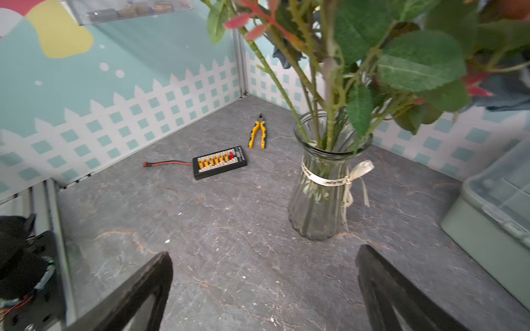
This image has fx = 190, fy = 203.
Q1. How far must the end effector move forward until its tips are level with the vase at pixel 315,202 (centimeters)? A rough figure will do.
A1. 18

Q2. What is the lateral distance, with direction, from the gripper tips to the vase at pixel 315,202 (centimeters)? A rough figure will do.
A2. 9 to the right

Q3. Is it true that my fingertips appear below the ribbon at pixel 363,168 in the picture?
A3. yes

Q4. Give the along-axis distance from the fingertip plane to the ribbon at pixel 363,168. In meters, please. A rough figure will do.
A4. 0.17

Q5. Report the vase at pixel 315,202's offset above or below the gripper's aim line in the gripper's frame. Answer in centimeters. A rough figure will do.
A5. 11 down

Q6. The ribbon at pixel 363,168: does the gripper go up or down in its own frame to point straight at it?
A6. down

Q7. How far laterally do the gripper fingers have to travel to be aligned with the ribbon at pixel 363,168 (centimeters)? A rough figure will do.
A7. 14 to the right

